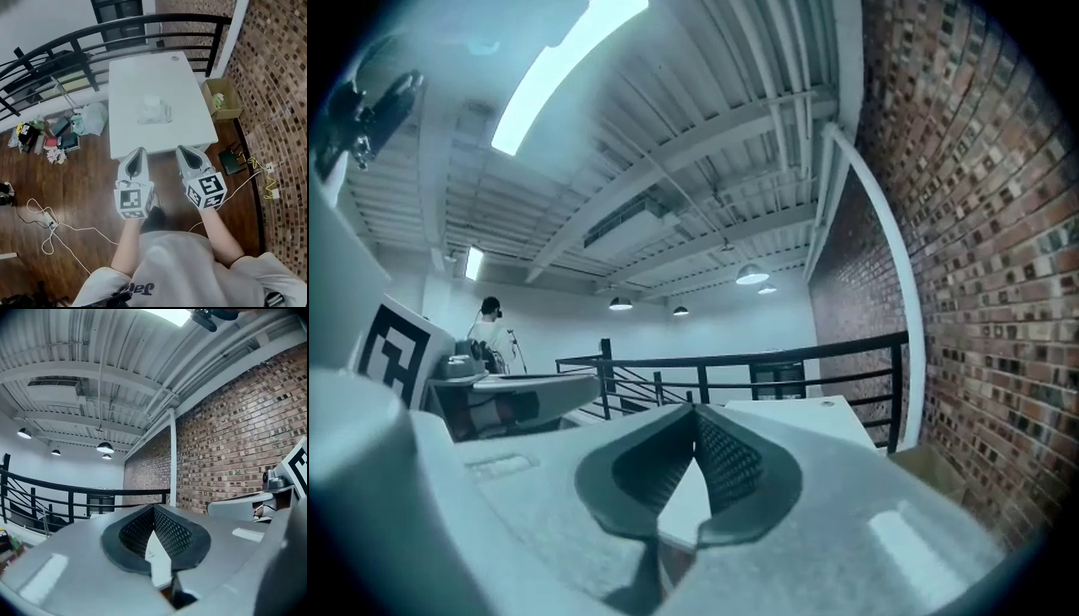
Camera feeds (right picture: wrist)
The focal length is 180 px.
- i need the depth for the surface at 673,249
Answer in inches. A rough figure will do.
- 144 inches
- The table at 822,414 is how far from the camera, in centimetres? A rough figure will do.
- 61 centimetres
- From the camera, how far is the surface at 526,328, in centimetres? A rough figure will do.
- 326 centimetres
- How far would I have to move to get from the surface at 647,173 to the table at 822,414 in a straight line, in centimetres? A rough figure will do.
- 216 centimetres
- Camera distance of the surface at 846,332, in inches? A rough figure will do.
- 91 inches
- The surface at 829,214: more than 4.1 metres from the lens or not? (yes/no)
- No
